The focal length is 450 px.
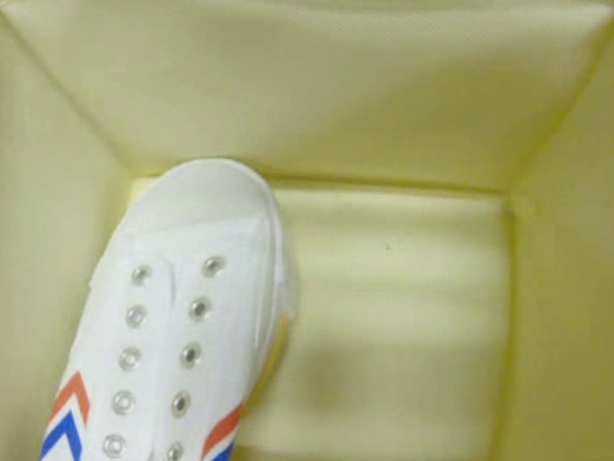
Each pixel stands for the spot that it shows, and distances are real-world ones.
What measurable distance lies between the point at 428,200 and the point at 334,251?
0.061 meters

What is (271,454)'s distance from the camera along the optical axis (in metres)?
0.182

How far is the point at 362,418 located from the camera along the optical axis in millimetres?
191

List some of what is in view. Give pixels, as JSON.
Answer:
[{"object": "white canvas lace-up shoe", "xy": [168, 339]}]

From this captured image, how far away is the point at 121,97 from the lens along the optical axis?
6.92 inches

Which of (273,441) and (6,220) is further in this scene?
(273,441)

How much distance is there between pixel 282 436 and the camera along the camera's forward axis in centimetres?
18.6

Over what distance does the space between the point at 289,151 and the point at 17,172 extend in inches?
4.72

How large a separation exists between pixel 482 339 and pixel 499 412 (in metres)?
0.042

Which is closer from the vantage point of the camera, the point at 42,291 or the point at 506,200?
the point at 42,291

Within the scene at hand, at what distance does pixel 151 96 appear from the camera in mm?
176

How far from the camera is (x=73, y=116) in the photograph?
0.589ft

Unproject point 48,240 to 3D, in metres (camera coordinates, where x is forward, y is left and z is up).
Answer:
(0.167, 0.106, -0.002)

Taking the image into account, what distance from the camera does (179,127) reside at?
0.196m

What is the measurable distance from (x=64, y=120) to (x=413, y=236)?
18.0 centimetres

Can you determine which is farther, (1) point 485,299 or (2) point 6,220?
(1) point 485,299

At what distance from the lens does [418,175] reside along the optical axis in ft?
0.733

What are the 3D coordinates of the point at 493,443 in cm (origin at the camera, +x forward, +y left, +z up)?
(18.2, -9.6, -11.0)
